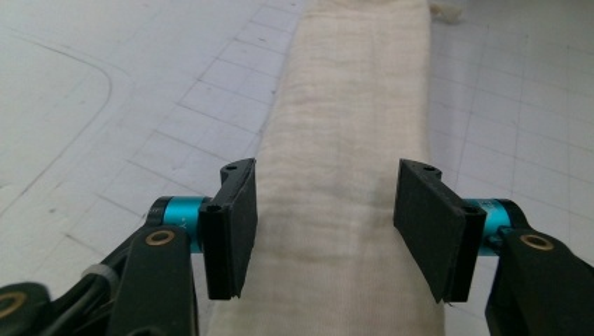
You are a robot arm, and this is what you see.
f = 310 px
Depth ordering question: the surface at <125, 154> in front of the surface at <329, 25> relative to the camera?
Answer:
Yes.
Next: the surface at <579, 58> or the surface at <336, 319>, which is closer to the camera?
Answer:
The surface at <336, 319> sits closer.
Measure the straight-line distance from the surface at <213, 51> to the surface at <329, 35>. Give it in m. No need to be exact.
Answer:
My estimate is 0.07 meters.
Along the viewing direction, how far away is the surface at <342, 20>, in m? No need to be exact.
Answer:
0.18 meters, roughly.
Distance from the surface at <125, 154> to the surface at <336, 319>, in m? No need to be exact.
Answer:
0.12 meters or so.
How far off is the surface at <213, 51> from whoever took this picture, in m? No need to be exact.
Answer:
The depth is 0.18 meters.
What's the distance from my viewpoint to the surface at <329, 35>, in m? No need to be exact.
Answer:
0.18 meters from the camera.
